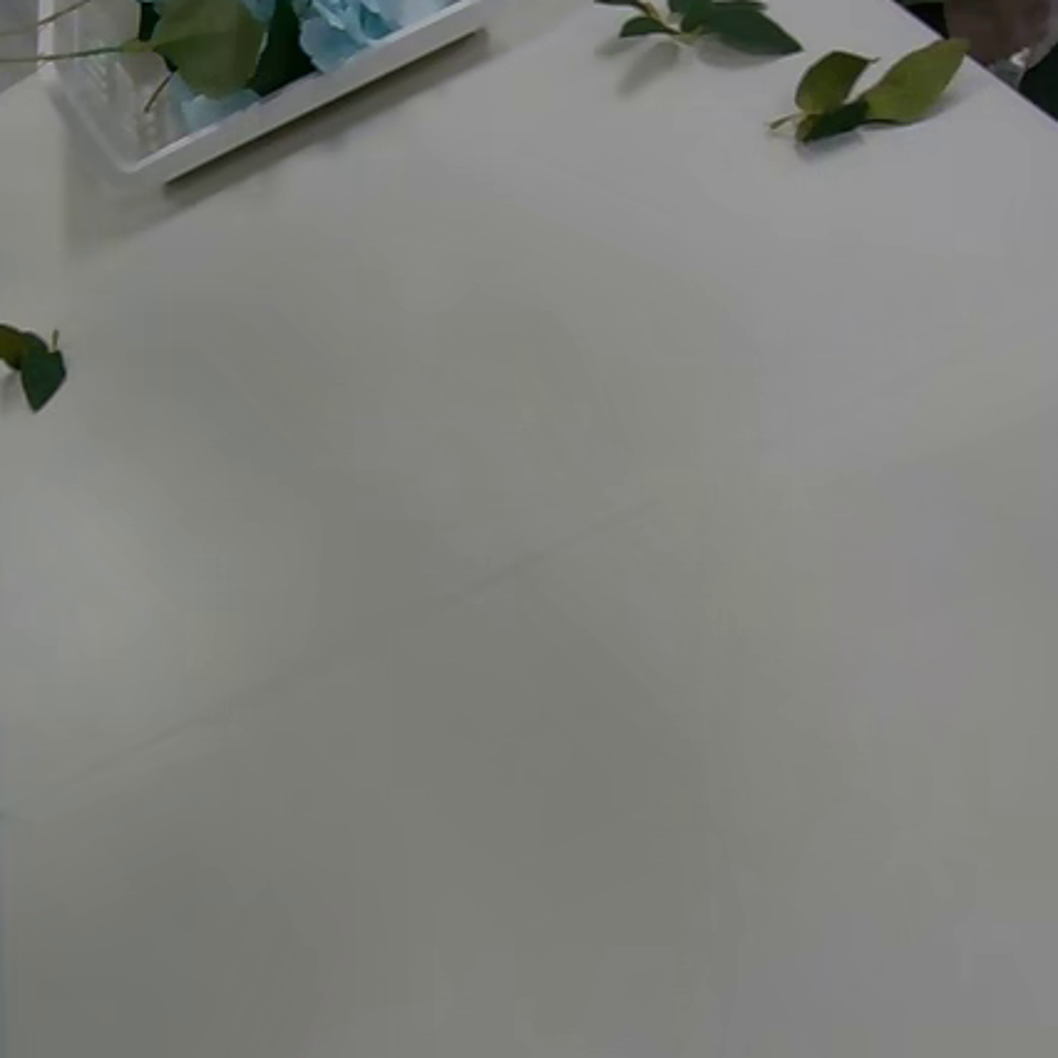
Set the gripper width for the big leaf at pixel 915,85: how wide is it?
About 32 mm.

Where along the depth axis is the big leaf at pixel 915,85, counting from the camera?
About 584 mm.

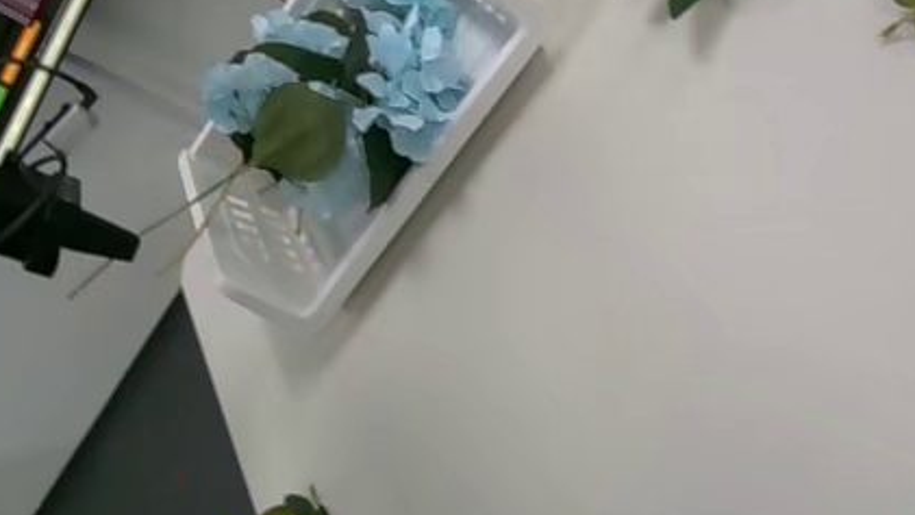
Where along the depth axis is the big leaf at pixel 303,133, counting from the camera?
About 699 mm.

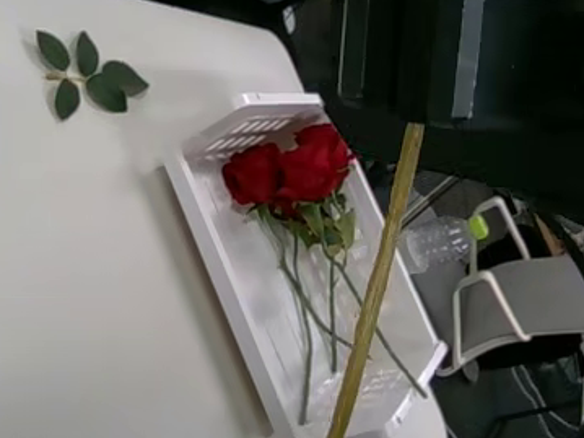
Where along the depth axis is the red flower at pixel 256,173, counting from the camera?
About 734 mm.

